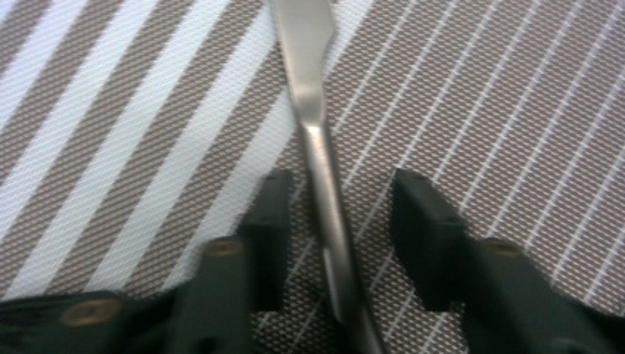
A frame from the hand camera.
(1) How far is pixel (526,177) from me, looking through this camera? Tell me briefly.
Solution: The camera is separated from pixel (526,177) by 11.0 centimeters.
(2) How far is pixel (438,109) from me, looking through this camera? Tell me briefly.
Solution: The camera is separated from pixel (438,109) by 11.2 centimeters.
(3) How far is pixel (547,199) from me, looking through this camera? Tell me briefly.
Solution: The camera is separated from pixel (547,199) by 11.0 centimeters.
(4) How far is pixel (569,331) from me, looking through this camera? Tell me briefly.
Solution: The camera is separated from pixel (569,331) by 4.9 centimeters.
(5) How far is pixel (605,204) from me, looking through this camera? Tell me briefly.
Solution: The camera is separated from pixel (605,204) by 11.0 centimeters.
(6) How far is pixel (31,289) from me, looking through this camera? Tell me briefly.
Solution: The camera is separated from pixel (31,289) by 10.9 centimeters.
